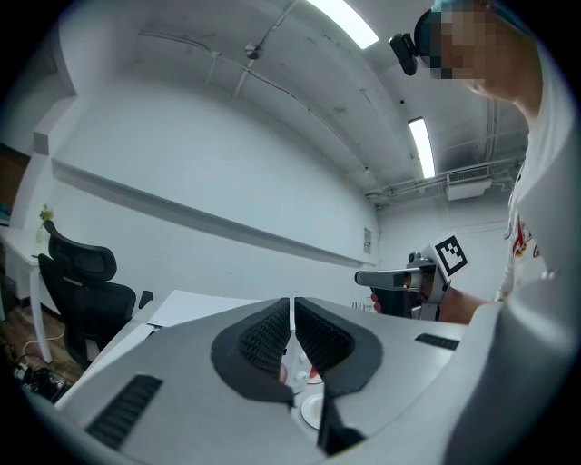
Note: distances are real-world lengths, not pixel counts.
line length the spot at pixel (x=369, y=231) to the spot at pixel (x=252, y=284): 2.67 meters
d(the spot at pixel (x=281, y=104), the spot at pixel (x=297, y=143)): 0.59 meters
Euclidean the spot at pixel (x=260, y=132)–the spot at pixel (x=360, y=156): 1.74 meters
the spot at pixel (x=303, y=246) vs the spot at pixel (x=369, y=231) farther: the spot at pixel (x=369, y=231)
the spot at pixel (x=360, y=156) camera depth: 2.10 meters
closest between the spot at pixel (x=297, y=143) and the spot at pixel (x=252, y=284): the spot at pixel (x=252, y=284)
